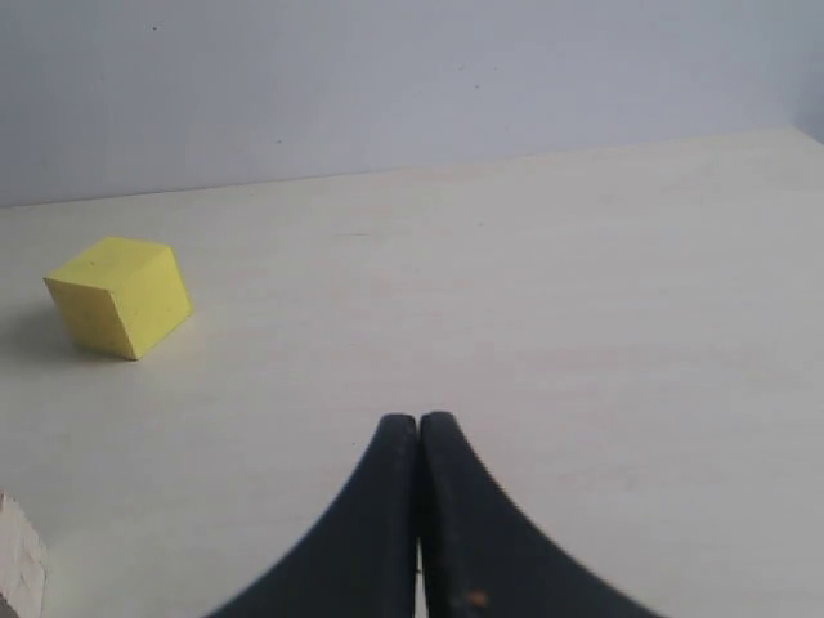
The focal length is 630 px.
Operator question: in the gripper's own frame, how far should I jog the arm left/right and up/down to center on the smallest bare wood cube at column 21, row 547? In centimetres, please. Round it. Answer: left 18 cm, then down 14 cm
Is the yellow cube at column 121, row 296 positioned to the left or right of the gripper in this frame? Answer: left
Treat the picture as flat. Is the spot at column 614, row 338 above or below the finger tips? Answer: above
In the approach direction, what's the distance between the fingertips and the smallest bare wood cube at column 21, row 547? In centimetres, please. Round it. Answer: 13 cm
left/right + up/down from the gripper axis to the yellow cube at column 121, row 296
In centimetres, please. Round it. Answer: left 19 cm, then down 8 cm
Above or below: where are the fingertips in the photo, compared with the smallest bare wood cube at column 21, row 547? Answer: above
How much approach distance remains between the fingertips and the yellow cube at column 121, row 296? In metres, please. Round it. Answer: 0.29 m
